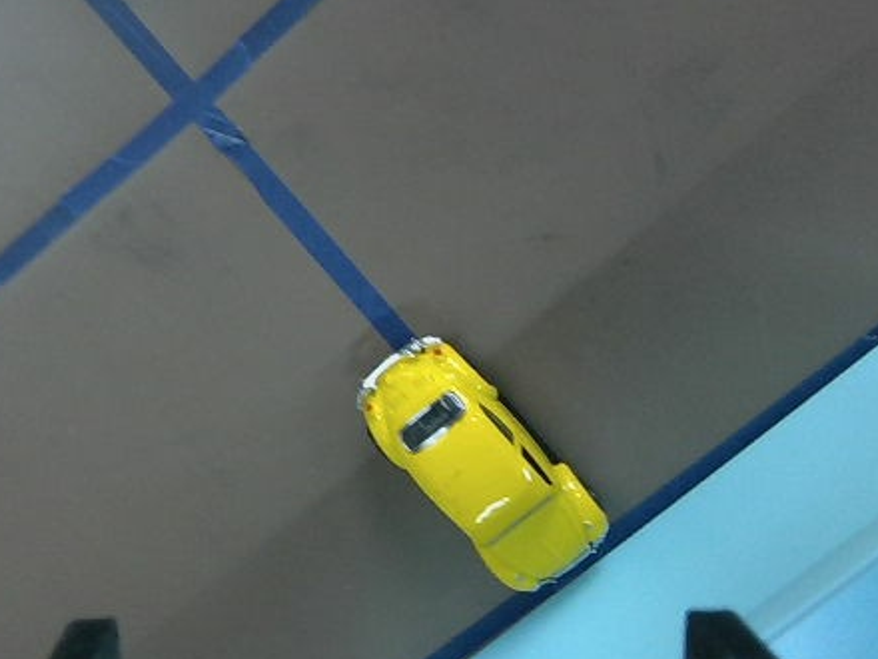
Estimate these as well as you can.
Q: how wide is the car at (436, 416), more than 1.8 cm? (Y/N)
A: Y
